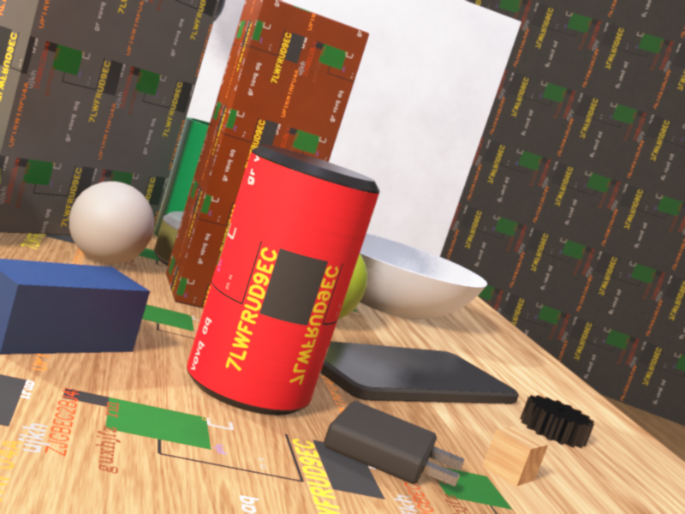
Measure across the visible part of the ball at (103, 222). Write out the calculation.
True span ~ 5.5 cm
Edge pixels: (69, 222), (153, 222)
Span in the image = 153 - 69 = 84 px
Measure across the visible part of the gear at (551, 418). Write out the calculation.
True span ~ 4.2 cm
Edge pixels: (524, 408), (590, 434)
Span in the image = sqrt((590 - 524)**2 + (434 - 408)**2) = 71 px
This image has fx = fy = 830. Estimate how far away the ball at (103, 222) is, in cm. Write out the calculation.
Depth = focal length * true span / span in the image = 830 * 5.5 / 84 = 54.3 cm
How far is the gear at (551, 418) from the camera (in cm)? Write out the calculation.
Depth = focal length * true span / span in the image = 830 * 4.2 / 71 = 49.1 cm
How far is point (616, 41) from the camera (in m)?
3.423
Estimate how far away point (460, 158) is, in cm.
111.0
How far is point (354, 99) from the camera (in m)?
1.067
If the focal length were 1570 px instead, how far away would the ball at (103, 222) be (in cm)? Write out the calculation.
Depth = focal length * true span / span in the image = 1570 * 5.5 / 84 = 102.8 cm
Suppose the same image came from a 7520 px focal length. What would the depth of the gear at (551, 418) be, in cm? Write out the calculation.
Depth = focal length * true span / span in the image = 7520 * 4.2 / 71 = 444.8 cm
